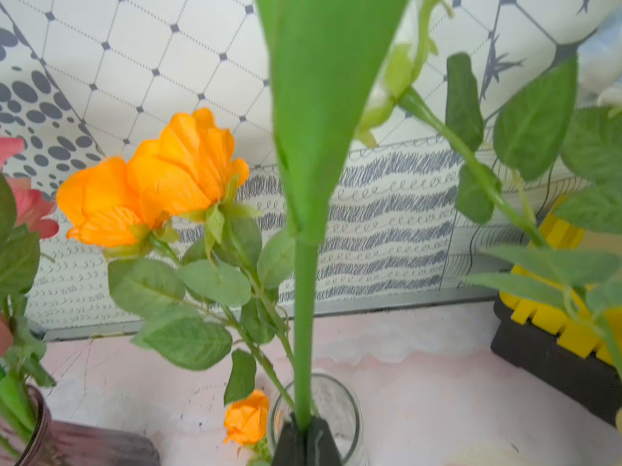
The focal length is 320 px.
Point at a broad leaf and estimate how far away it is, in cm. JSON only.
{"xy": [531, 124], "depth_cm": 12.8}
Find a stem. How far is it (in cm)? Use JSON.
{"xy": [307, 251], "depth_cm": 6.6}
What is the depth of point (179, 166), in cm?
19.1
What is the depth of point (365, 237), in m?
0.454
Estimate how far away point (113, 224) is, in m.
0.204
